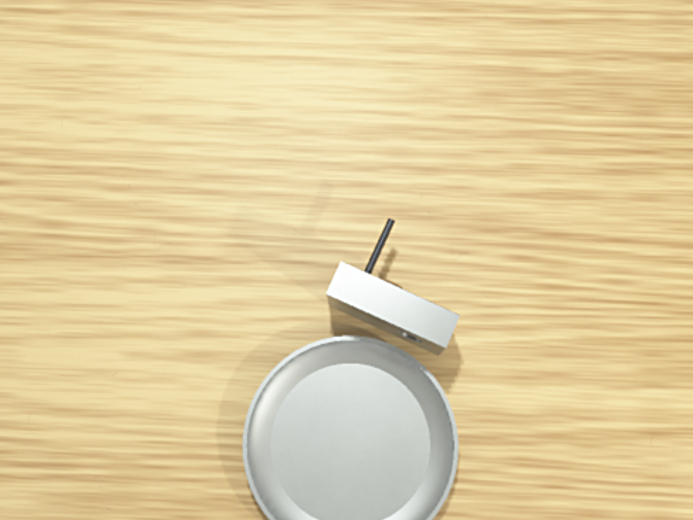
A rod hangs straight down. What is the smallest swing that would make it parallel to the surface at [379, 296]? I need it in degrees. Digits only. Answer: 90
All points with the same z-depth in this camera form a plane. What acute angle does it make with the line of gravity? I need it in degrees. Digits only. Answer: 79
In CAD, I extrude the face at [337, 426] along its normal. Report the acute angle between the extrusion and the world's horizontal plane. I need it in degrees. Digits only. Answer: 90
